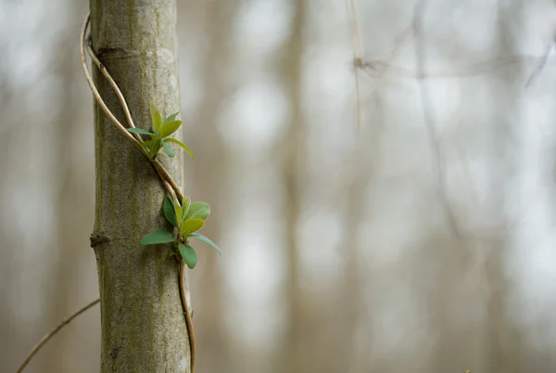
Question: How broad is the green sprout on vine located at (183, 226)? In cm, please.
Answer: My estimate is 3.7 cm.

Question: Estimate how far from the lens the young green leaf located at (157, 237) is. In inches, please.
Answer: Roughly 19.4 in from the viewpoint.

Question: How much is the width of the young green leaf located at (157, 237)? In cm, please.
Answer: 0.8 cm, roughly.

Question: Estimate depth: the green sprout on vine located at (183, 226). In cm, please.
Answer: Looks like 50.4 cm.

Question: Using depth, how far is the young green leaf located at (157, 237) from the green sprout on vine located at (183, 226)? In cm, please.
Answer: approx 2.1 cm

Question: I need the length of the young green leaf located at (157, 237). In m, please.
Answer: Estimated 0.021 m.

